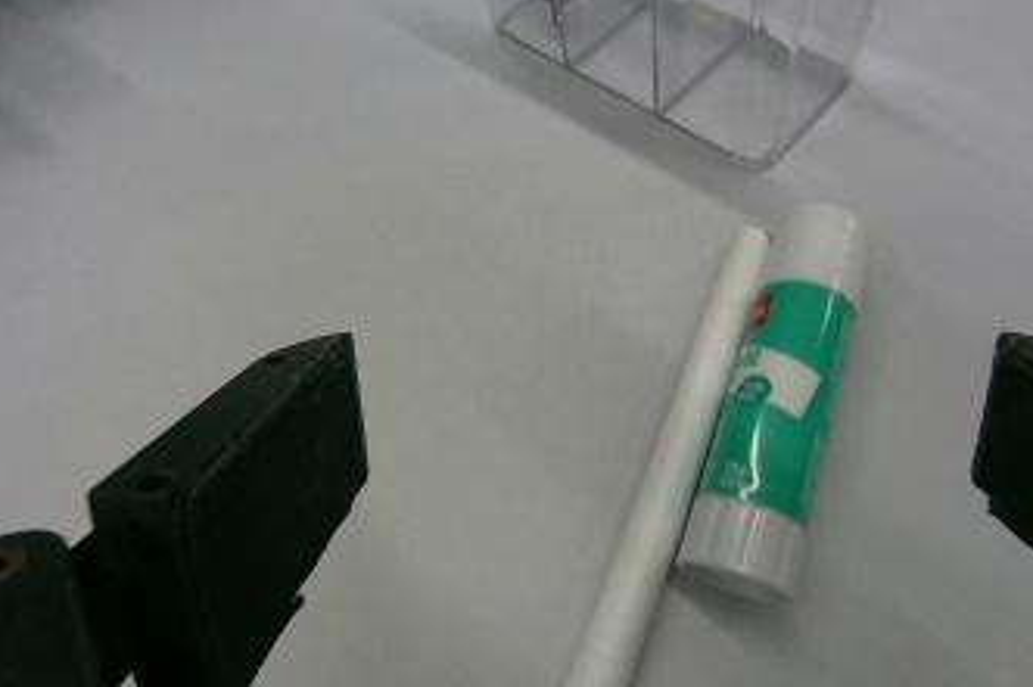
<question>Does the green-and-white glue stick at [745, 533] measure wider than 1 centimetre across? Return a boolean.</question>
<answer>true</answer>
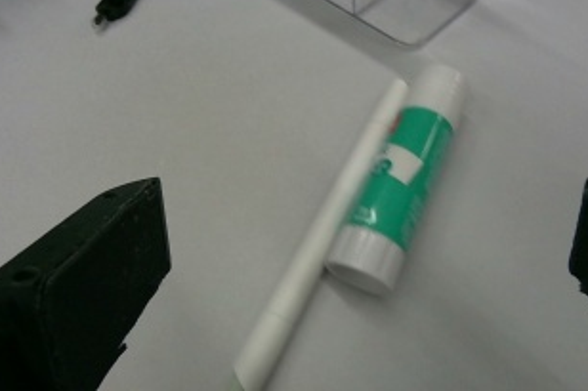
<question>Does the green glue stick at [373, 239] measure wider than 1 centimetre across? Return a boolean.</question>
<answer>true</answer>
